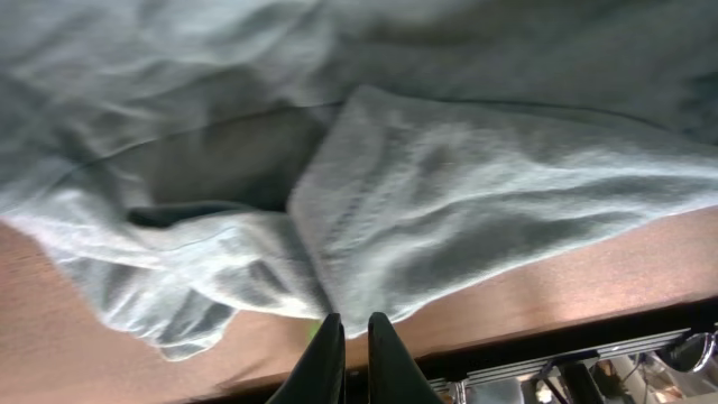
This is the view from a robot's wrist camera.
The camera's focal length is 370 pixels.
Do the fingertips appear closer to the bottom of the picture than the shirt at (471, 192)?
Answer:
yes
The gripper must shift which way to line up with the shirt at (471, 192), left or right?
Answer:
right
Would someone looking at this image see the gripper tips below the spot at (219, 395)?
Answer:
no
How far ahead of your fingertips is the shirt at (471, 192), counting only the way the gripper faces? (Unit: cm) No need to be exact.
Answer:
1
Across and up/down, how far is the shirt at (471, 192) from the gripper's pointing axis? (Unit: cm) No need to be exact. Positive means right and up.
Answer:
[3, 4]
